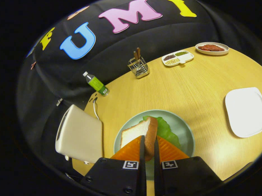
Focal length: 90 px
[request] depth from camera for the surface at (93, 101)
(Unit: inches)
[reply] Around 24.6 inches.
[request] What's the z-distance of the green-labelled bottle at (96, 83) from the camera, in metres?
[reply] Depth: 0.510 metres.
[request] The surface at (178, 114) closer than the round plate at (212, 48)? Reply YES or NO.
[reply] YES
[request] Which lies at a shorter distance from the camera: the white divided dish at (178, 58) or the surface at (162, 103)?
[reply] Looks like the surface at (162, 103).
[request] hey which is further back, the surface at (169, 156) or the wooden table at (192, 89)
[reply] The wooden table at (192, 89), by depth.
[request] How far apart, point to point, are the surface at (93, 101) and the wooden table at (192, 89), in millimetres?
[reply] It's about 606 millimetres.
